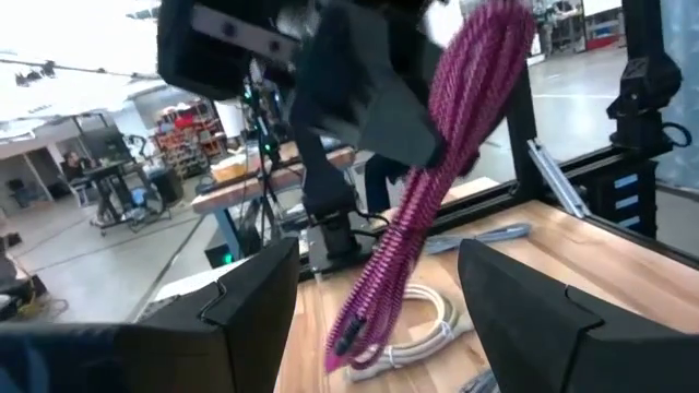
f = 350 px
Camera distance of the spot at (146, 201), in inches?
184.9
distance from camera to the spot at (311, 314), in inches?
20.8
i need the depth for the spot at (138, 90)
Use inches.
174.5
Order the spot at (424, 360) and the spot at (320, 285) by distance to the camera: which is closest?
spot at (424, 360)
Going by depth from the camera, is the spot at (181, 186) the nearer one relative to the spot at (398, 115)? Answer yes or no.
no
I want to know how far the spot at (311, 314) is from the spot at (181, 186). Use inches.
190.6
